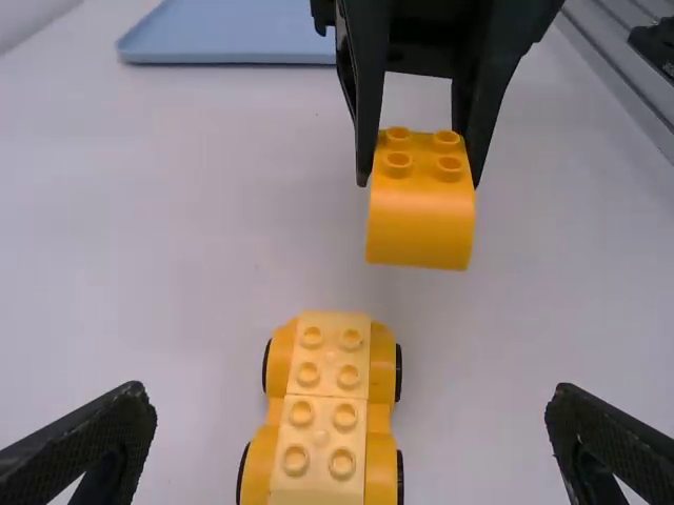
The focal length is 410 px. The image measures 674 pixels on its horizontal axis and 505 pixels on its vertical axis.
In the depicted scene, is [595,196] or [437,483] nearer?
[437,483]

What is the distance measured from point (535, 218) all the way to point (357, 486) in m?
0.218

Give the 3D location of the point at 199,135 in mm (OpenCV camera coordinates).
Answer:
(-126, -104, 352)

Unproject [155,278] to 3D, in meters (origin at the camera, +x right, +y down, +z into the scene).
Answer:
(-0.115, 0.013, 0.246)

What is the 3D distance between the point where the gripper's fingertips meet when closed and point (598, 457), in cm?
5.0

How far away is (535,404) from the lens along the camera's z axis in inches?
7.63

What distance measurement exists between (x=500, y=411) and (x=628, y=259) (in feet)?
0.464

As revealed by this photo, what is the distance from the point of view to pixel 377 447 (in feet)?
0.486

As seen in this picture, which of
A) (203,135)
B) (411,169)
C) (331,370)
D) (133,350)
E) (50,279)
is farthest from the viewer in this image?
(203,135)

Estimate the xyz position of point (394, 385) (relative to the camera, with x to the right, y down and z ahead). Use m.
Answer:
(0.020, 0.054, 0.172)

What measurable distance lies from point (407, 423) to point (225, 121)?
29.9cm

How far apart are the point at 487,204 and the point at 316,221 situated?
121mm

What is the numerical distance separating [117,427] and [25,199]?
0.297 metres

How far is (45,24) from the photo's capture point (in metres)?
0.546

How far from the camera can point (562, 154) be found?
332mm

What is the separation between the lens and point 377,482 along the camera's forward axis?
0.140 m

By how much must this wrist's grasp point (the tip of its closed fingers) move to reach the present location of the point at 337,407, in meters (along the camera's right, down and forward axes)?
(-0.004, 0.021, 0.055)

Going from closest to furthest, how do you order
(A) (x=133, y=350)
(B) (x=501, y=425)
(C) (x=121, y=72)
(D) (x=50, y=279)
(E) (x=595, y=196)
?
1. (B) (x=501, y=425)
2. (A) (x=133, y=350)
3. (D) (x=50, y=279)
4. (E) (x=595, y=196)
5. (C) (x=121, y=72)

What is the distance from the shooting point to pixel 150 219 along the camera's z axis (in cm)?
28.1

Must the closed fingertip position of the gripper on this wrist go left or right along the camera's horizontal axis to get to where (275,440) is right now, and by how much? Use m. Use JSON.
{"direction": "left", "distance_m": 0.026}

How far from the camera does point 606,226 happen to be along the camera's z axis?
0.904ft

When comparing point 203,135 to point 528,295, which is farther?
point 203,135

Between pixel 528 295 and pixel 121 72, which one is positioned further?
pixel 121 72

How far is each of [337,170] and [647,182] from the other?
0.771 feet

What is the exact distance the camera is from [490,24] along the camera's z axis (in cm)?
13.1

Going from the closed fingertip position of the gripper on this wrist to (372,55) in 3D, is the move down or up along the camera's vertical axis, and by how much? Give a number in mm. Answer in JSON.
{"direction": "up", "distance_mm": 100}

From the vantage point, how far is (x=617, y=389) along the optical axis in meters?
0.198
